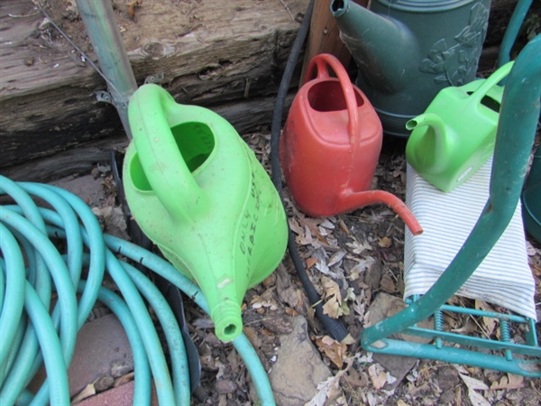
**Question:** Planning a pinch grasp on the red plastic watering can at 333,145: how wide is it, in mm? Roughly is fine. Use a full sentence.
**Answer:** The red plastic watering can at 333,145 is approximately 167 mm in width.

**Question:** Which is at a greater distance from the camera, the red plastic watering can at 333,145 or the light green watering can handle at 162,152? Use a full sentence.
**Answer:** Out of the red plastic watering can at 333,145 and the light green watering can handle at 162,152, the one further from the camera is the red plastic watering can.

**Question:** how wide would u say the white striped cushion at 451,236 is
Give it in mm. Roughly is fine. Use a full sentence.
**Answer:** The span of the white striped cushion at 451,236 from edge to edge is 231 mm.

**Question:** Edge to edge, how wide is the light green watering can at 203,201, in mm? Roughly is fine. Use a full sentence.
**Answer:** The breadth of the light green watering can at 203,201 is about 166 mm.

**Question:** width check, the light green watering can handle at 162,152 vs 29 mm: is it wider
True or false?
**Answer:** true

